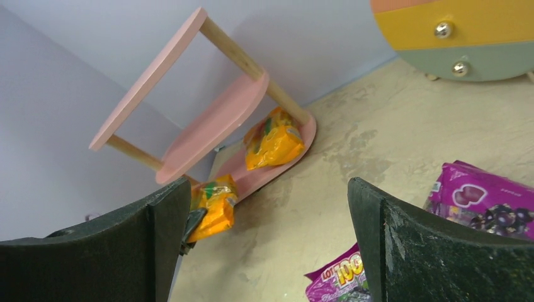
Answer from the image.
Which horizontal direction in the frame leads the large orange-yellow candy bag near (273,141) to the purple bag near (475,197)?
right
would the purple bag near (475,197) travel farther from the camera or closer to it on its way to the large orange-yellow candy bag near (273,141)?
farther
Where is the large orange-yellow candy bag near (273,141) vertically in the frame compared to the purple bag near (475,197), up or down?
up
